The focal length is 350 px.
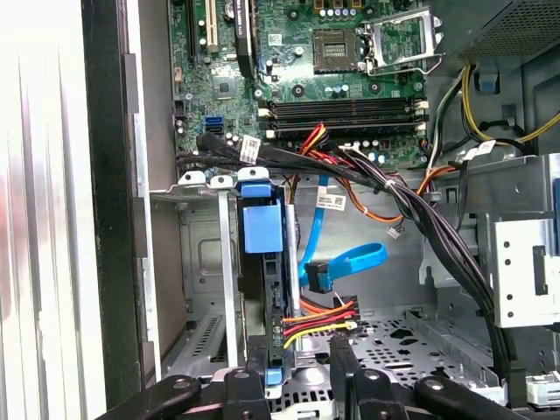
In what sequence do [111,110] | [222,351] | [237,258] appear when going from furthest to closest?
[222,351] > [237,258] > [111,110]

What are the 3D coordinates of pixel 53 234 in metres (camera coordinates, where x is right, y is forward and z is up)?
(-0.225, 0.346, -0.021)

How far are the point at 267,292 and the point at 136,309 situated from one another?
0.229 ft

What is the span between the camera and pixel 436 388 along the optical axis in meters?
0.103

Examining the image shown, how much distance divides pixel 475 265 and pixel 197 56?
0.977ft

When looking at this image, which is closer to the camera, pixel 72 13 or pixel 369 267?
pixel 369 267

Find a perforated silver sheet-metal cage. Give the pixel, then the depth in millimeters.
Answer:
(204, 263), 346 millimeters

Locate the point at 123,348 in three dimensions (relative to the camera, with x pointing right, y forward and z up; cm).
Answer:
(-7.9, 17.6, -6.9)

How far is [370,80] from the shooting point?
1.107 feet

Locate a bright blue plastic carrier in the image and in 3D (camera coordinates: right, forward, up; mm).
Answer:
[263,228], at (-8, 194, -8)

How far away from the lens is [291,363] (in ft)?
0.667

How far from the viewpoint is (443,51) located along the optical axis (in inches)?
12.31

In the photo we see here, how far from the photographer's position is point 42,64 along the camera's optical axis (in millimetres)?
346

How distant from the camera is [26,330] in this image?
1.137 feet

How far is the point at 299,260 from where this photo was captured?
0.350 meters

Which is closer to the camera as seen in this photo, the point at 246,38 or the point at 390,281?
the point at 246,38

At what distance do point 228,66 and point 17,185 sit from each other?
0.795 feet

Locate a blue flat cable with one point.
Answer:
(353, 259)

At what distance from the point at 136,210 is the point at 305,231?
0.200 metres

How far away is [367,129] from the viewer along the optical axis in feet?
1.040
